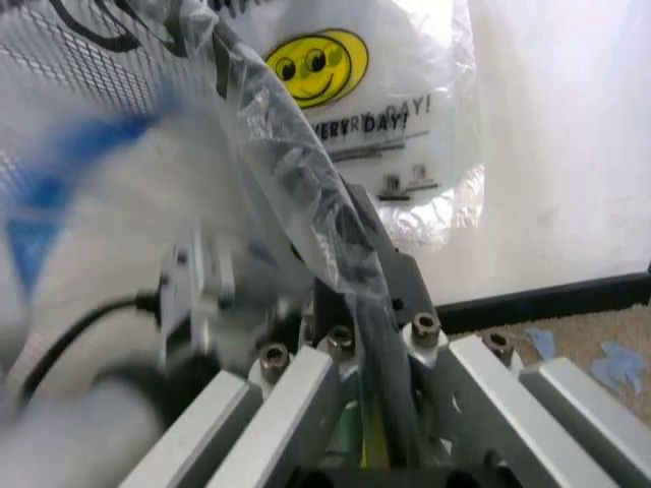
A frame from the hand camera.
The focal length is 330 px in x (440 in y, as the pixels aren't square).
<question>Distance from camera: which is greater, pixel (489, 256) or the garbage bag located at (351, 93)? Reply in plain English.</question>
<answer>Probably pixel (489, 256).</answer>
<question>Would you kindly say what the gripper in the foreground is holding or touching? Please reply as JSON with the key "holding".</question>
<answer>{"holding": "clear plastic bag"}</answer>
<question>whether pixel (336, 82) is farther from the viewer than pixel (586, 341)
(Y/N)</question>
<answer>N</answer>
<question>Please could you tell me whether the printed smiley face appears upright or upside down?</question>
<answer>Upright, slightly tilted</answer>
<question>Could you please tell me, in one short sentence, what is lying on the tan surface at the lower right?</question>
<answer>Some light blue scraps are lying on the tan surface.</answer>
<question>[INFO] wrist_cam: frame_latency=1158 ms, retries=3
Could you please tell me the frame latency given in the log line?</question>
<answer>1158 ms</answer>
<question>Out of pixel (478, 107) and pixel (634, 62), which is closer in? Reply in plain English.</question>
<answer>Pixel (478, 107), I think.</answer>
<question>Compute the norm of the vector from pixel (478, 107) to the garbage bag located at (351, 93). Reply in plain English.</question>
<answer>approx 138 millimetres</answer>
